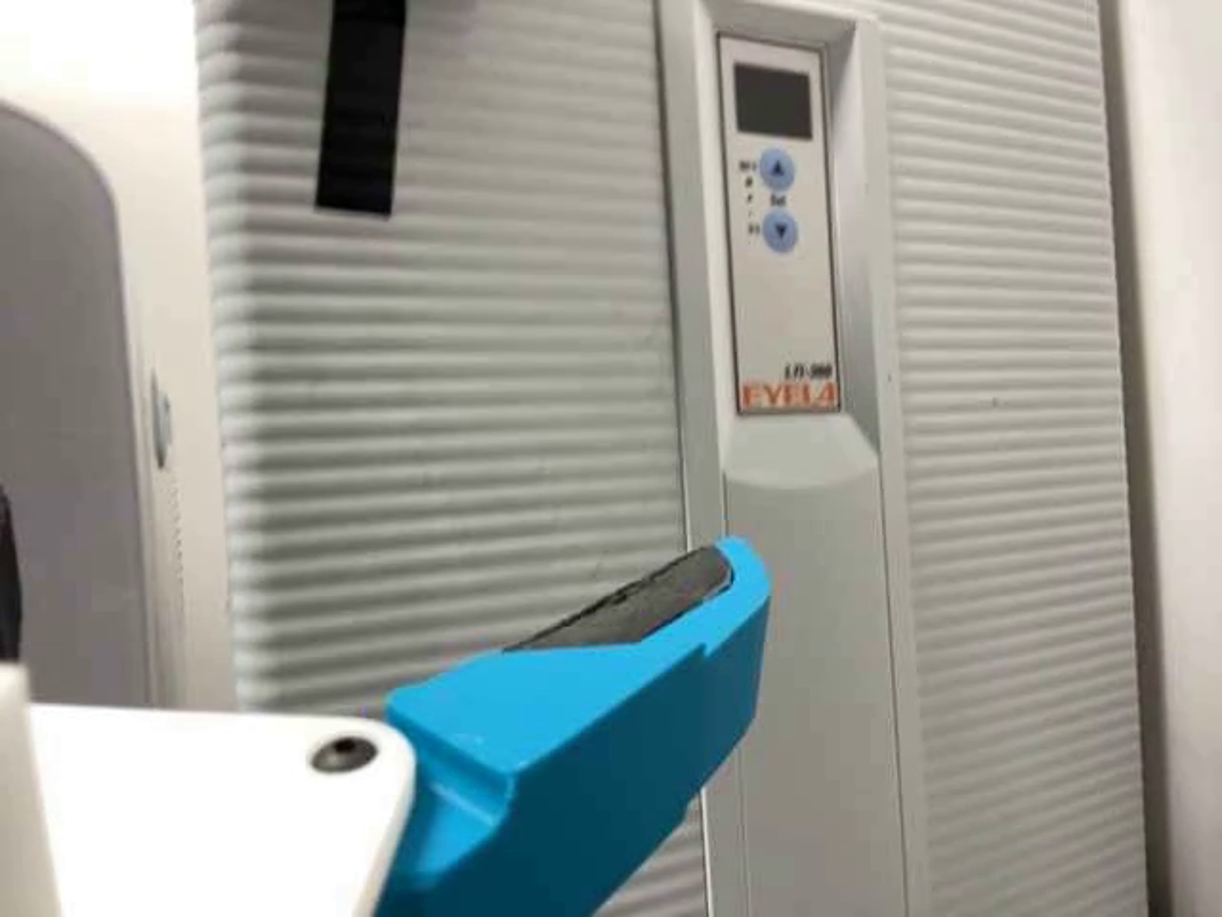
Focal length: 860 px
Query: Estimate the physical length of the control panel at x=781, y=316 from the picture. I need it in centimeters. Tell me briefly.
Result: The real-world length of the control panel at x=781, y=316 comes to approximately 8.8 cm.
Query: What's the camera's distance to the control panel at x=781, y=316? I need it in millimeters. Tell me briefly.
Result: The z-distance from the camera to the control panel at x=781, y=316 is 207 mm.
